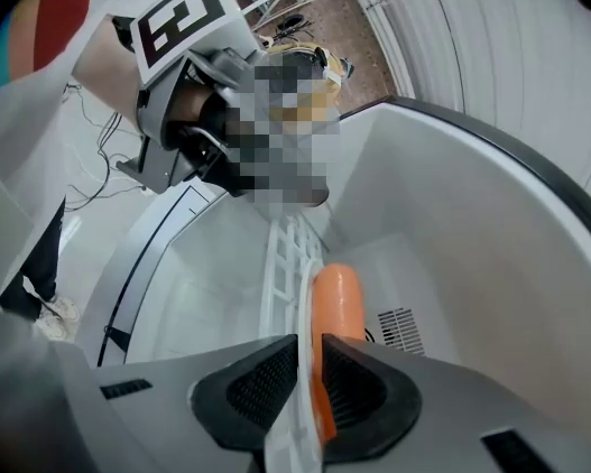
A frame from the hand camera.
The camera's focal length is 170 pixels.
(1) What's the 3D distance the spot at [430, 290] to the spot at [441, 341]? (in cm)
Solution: Around 6.9 cm, point to point.
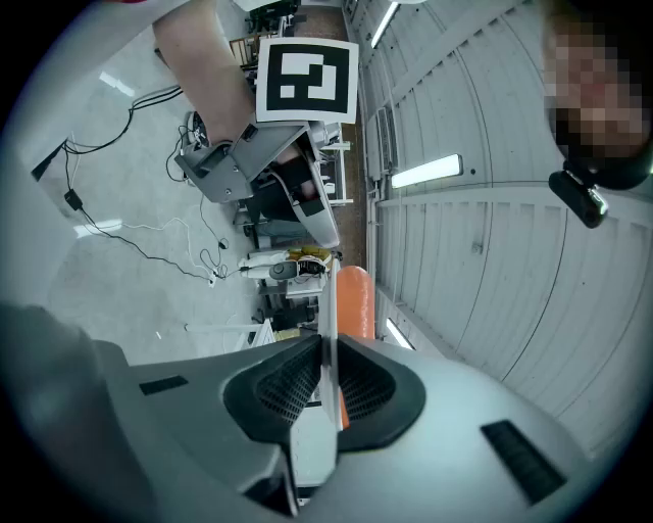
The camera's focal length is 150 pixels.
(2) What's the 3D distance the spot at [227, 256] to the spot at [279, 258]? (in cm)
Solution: Around 76.4 cm, point to point.
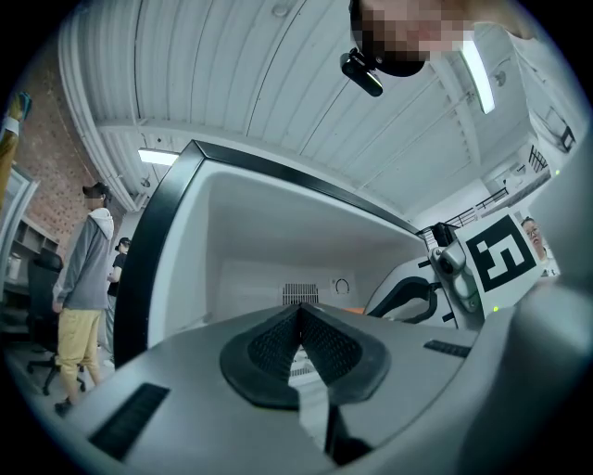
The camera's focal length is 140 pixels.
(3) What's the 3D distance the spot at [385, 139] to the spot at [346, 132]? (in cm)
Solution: Around 56.2 cm, point to point.
